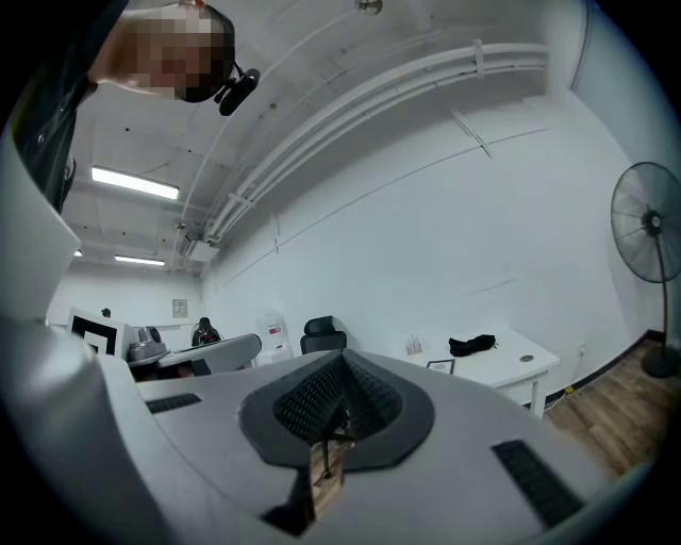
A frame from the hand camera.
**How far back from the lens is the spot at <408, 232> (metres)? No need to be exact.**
1.21 metres.

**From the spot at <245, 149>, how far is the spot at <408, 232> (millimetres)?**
2609 millimetres.

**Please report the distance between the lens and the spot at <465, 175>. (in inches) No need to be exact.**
38 inches.

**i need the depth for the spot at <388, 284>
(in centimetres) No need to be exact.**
126 centimetres.

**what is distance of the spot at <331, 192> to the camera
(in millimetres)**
1654 millimetres.

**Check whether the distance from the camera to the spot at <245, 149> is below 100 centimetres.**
No.

